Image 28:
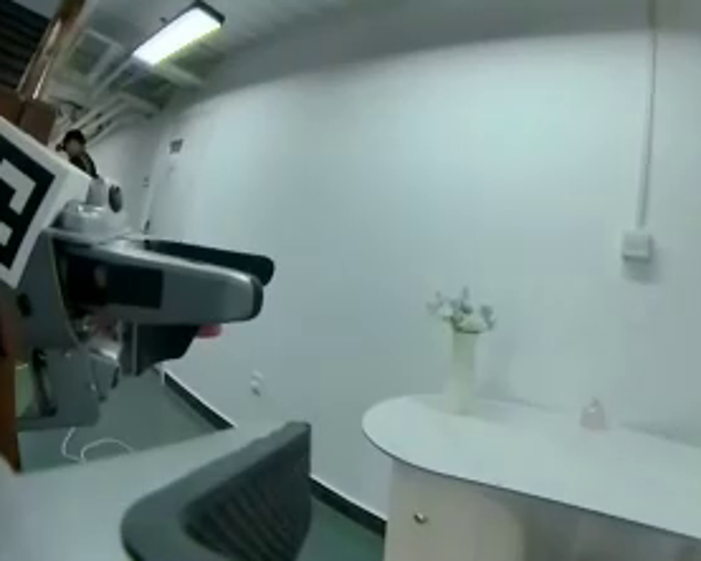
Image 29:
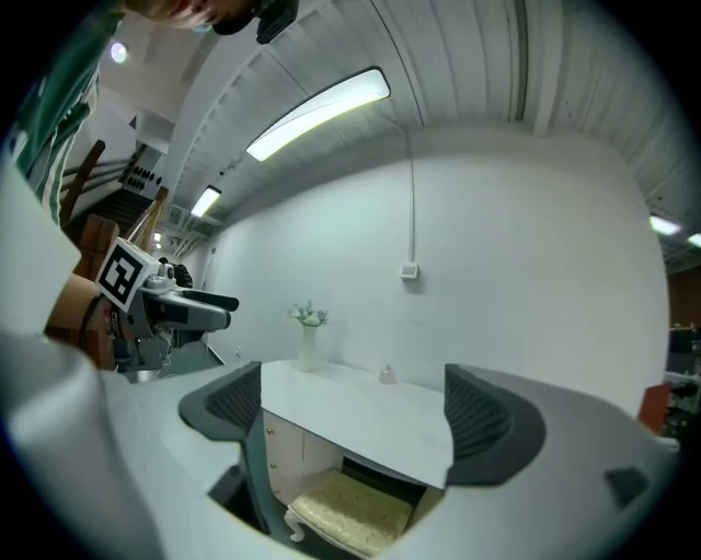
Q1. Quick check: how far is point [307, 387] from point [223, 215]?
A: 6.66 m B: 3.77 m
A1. B: 3.77 m

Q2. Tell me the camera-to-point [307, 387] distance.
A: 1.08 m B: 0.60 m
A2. B: 0.60 m

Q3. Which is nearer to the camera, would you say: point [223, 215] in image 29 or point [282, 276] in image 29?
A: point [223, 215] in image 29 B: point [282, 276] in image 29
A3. B: point [282, 276] in image 29

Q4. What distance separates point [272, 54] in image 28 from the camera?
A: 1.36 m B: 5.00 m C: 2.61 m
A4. C: 2.61 m

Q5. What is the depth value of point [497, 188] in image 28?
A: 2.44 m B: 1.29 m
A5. B: 1.29 m

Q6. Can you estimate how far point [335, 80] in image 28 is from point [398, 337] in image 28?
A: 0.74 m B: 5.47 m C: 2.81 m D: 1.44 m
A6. D: 1.44 m

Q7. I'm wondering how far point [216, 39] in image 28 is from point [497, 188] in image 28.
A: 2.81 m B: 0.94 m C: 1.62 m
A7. A: 2.81 m

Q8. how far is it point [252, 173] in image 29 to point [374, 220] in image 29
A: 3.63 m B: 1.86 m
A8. B: 1.86 m

